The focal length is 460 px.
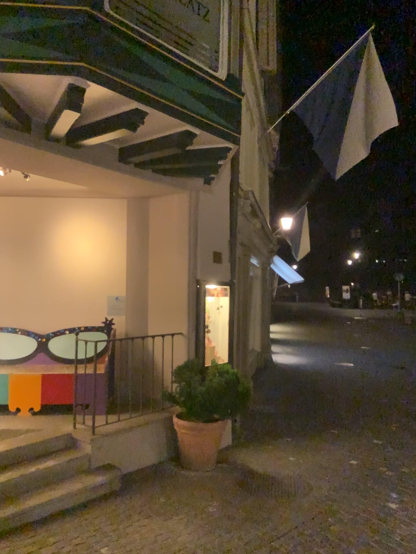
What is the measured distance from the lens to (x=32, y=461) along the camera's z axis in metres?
3.84

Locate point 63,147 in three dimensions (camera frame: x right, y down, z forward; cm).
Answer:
(-121, -104, 387)

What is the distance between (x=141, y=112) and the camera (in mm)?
3482

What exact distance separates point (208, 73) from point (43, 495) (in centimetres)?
366

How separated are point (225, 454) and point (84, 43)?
13.1 ft

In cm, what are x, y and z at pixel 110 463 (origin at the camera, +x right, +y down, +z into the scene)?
(-89, 177, 425)

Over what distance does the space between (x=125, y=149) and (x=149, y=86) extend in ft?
2.55

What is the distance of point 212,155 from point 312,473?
10.5 ft

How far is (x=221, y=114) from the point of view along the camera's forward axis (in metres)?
4.12

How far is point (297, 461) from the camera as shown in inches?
187

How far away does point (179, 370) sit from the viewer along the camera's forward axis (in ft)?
15.5

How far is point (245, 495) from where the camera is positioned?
393cm

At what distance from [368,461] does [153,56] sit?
14.4 ft

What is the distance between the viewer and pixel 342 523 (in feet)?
11.6

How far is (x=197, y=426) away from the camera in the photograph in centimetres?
453

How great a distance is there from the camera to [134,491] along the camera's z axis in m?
3.95

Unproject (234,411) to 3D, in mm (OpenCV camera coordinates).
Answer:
(274, 1431, 4715)

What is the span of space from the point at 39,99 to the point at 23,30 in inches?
18.1
